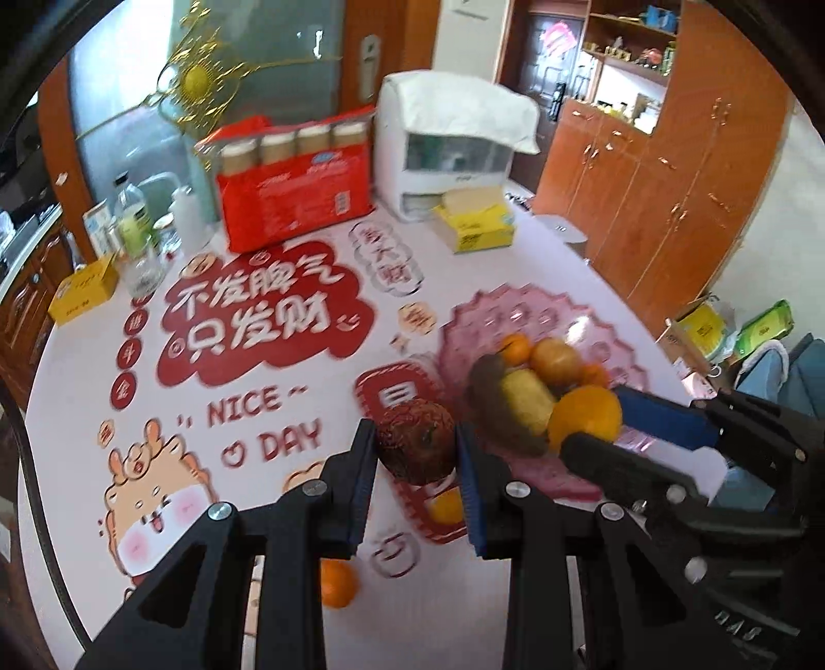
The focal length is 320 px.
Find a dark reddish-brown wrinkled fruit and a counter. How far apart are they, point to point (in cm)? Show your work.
Dark reddish-brown wrinkled fruit: at (415, 446), depth: about 10.5 cm
Counter: at (447, 610), depth: about 21.5 cm
Difference across the image: about 20.7 cm
Depth difference = 21.5 - 10.5 = 11.0 cm
Total distance = sqrt(difference across the image^2 + depth difference^2) = sqrt(20.7^2 + 11.0^2) = 23.4 cm
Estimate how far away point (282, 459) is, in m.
0.291
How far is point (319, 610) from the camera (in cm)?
4.6
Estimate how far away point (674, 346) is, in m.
1.197
